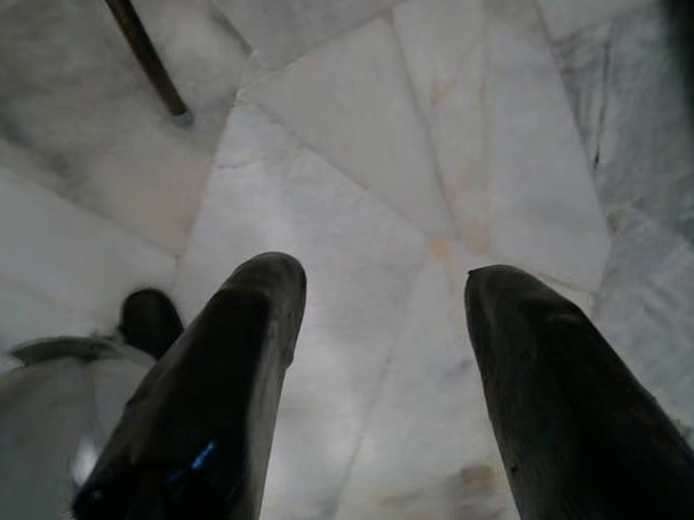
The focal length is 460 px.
spatial distance the surface at column 404, row 500 to the dark metal leg at column 142, row 49 ... 695 mm
the dark metal leg at column 142, row 49 camera range ... 437 mm
the surface at column 486, row 191 camera depth ... 700 mm
estimated depth of the surface at column 496, row 200 ... 705 mm
straight-line distance the surface at column 345, row 52 to the surface at column 496, row 200 ... 313 mm
the surface at column 452, row 89 depth (from camera) ... 680 mm
farther item, the surface at column 625, row 54 vs the surface at column 8, row 188 ... the surface at column 625, row 54
the surface at column 345, row 52 depth from viewpoint ... 646 mm
